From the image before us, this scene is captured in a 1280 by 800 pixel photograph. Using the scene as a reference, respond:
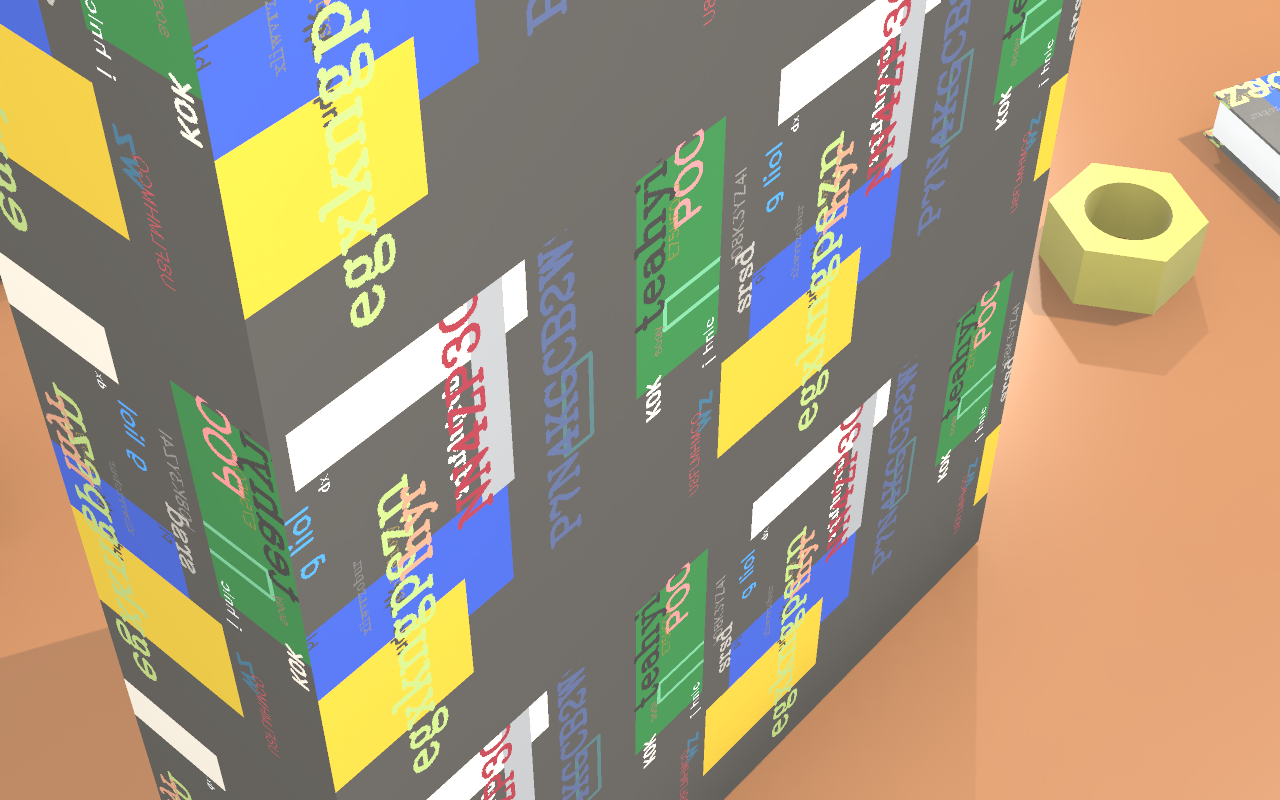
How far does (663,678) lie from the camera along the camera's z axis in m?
0.40

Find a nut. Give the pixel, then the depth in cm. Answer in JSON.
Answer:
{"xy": [1127, 215], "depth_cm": 58.6}

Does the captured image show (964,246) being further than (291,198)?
Yes

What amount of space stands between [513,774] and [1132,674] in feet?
0.60

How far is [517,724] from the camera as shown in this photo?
0.36 meters

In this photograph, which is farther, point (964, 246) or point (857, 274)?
point (964, 246)

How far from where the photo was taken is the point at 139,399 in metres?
0.28

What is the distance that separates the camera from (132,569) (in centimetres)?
32.3

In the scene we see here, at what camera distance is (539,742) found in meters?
0.37

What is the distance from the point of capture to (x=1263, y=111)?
60.8cm

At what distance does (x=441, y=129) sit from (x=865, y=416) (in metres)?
0.18

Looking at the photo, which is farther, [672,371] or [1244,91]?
[1244,91]

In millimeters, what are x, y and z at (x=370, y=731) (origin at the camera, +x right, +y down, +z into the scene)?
(-42, 52, 316)

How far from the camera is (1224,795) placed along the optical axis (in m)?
0.46

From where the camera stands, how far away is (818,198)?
34.7 cm

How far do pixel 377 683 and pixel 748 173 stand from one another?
3.89 inches

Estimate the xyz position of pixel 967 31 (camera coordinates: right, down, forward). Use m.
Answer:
(0.058, -0.065, 0.360)

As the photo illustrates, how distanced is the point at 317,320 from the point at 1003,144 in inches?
7.34
